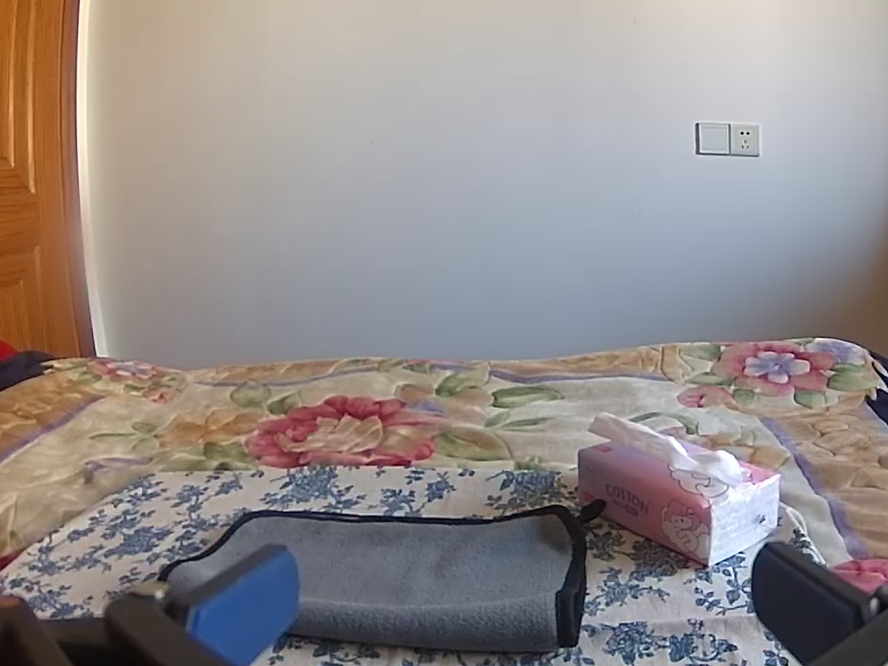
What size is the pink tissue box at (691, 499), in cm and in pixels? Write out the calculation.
True size ≈ 17.8 cm
Edges: (578, 450), (769, 533)
Size in the image = √((769 − 578)² + (533 − 450)²) = 208 px
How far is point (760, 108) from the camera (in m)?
1.643
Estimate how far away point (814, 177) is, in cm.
167.9
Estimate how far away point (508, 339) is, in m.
1.863
